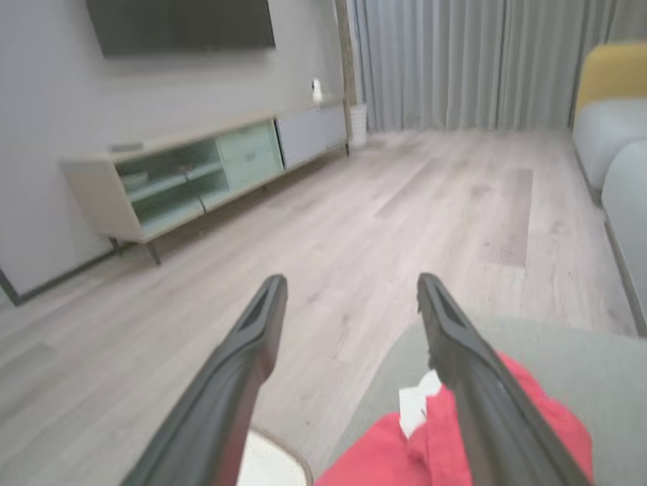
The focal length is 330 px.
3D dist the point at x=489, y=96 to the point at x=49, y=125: 344cm
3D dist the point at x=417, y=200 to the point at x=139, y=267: 148cm
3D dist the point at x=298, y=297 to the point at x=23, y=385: 89cm
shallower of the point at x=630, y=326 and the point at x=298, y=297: the point at x=630, y=326
